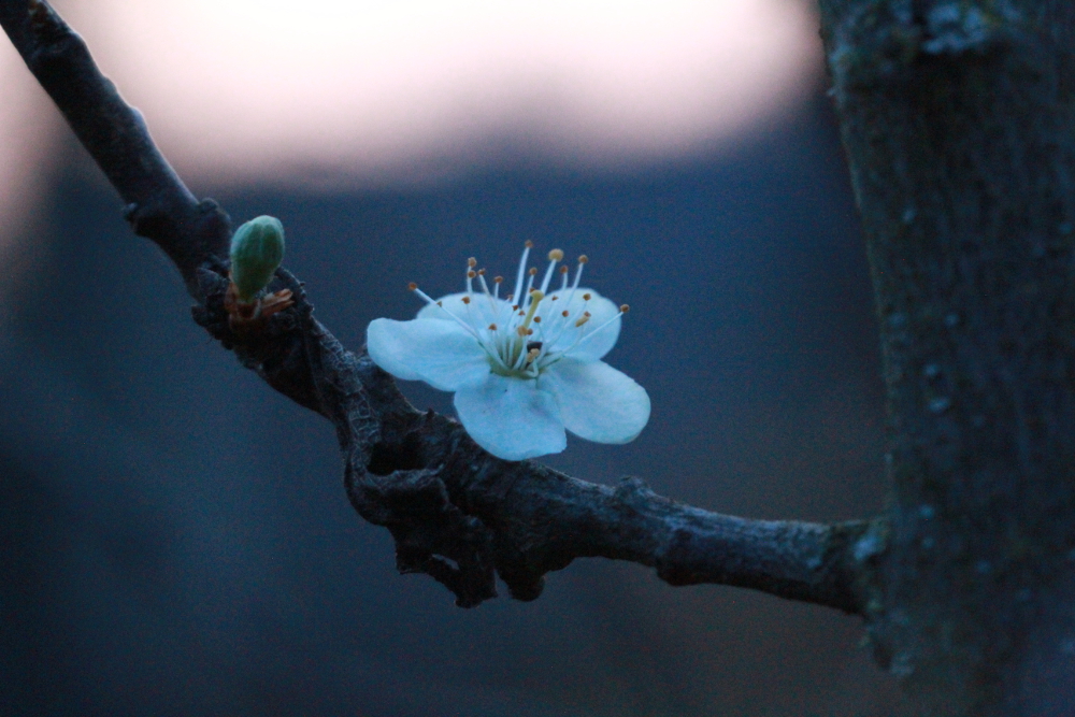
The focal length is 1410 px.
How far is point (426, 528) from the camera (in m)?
0.106
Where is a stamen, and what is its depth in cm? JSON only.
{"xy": [447, 312], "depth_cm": 12.1}
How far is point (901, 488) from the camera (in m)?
0.092
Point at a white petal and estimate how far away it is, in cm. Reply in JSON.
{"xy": [427, 353], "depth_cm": 11.3}
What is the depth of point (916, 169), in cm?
8.8
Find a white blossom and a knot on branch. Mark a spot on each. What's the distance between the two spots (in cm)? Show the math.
White blossom: pixel (519, 360), depth ~ 11.7 cm
Knot on branch: pixel (426, 527), depth ~ 10.6 cm
Offset in the image plane ~ 1.4 cm
Depth offset = 11.7 - 10.6 = 1.1 cm
Distance = sqrt(offset in the image plane**2 + depth offset**2) = sqrt(1.4**2 + 1.1**2) = 1.8 cm
